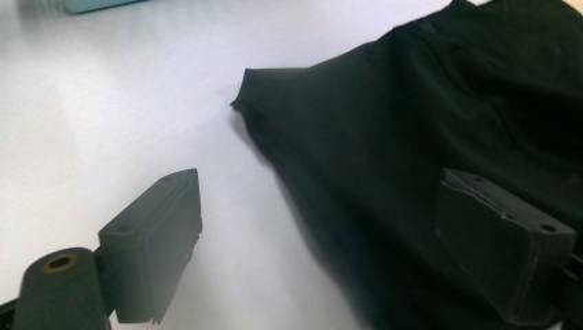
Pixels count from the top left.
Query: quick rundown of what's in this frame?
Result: A wrist-camera view of two dark gripper fingers over a black piece of cloth on a white surface, with a bit of a teal object at the top edge.
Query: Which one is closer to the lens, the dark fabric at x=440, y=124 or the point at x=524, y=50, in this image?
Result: the dark fabric at x=440, y=124
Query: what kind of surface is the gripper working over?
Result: smooth white tabletop
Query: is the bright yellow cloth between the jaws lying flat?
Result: The cloth there is black, not yellow.
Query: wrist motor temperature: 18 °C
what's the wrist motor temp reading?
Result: The wrist motor is reading 18 °C.
